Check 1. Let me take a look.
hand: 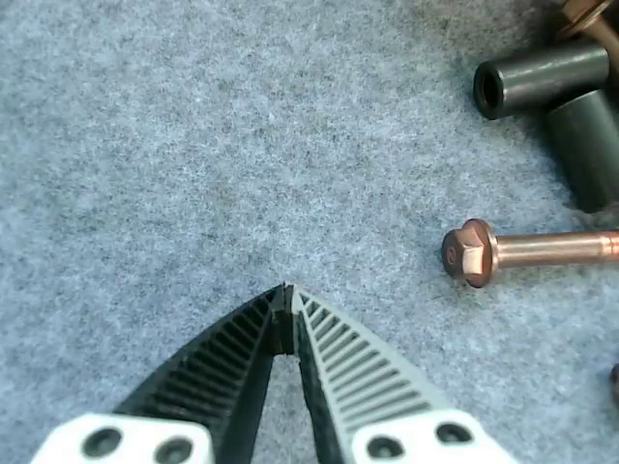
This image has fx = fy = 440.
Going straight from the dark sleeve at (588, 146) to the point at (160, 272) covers 13.1 cm.
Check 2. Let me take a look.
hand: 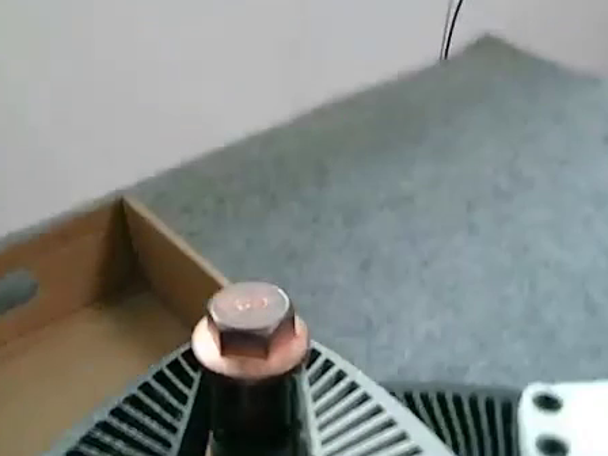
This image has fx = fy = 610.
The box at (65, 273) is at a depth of 35.5 cm.
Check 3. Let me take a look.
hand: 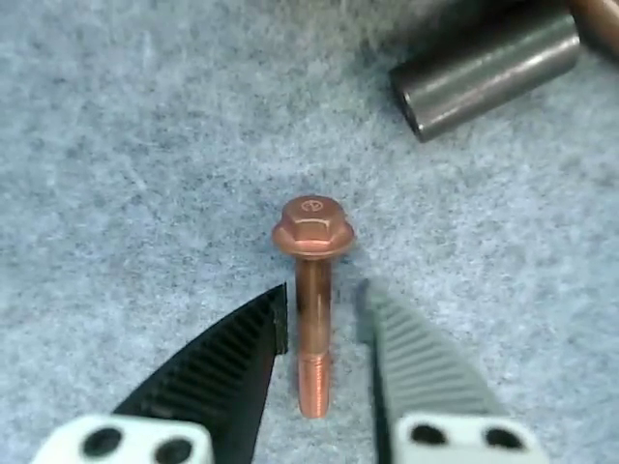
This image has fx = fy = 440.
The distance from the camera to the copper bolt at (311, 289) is 11.5 cm.
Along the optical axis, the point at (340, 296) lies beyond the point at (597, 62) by 2.7 cm.
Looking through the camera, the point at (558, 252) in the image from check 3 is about 11.9 cm away.
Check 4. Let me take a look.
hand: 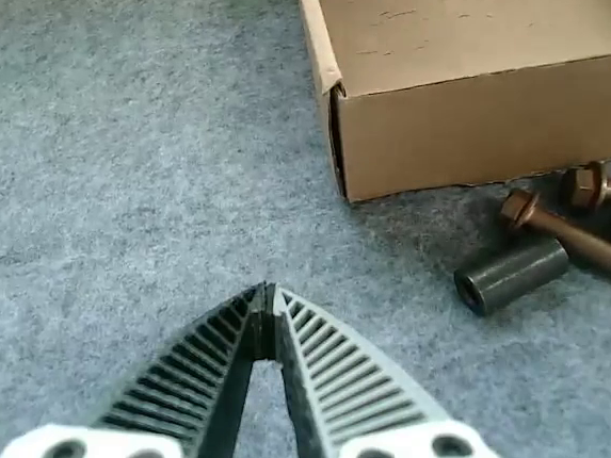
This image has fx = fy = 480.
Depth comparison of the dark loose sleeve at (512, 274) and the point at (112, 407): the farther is the dark loose sleeve at (512, 274).
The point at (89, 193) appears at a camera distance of 22.1 cm.
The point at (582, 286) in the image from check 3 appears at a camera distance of 12.3 cm.
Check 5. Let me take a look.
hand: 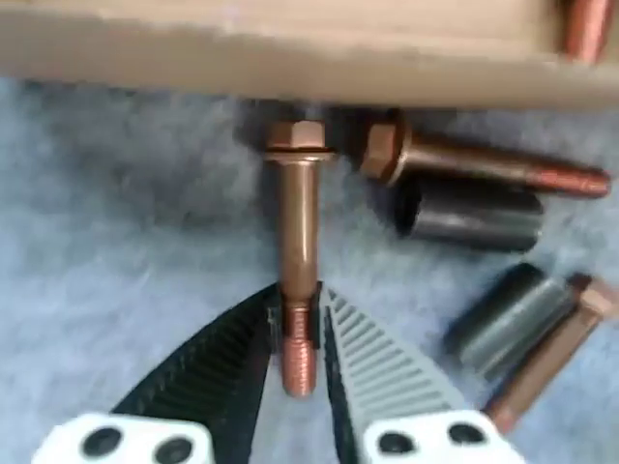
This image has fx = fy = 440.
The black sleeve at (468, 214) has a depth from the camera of 10.7 cm.
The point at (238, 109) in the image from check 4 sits 23.3 cm from the camera.
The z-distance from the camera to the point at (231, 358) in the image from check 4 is 10.2 cm.
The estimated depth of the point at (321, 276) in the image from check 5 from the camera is 12.0 cm.
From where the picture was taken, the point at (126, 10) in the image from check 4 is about 28.6 cm away.
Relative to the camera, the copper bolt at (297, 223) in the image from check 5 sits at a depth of 10.6 cm.
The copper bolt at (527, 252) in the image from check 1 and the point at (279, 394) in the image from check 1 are 8.3 cm apart.
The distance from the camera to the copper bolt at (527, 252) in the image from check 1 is 12.2 cm.
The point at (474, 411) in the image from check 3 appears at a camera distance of 7.8 cm.
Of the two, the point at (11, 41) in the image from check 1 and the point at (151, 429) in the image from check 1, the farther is the point at (11, 41) in the image from check 1.
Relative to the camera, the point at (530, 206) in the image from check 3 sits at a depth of 11.3 cm.
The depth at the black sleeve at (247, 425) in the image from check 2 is 11.3 cm.
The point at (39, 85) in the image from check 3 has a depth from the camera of 10.3 cm.
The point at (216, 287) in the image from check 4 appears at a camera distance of 18.8 cm.
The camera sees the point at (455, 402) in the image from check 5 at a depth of 8.3 cm.
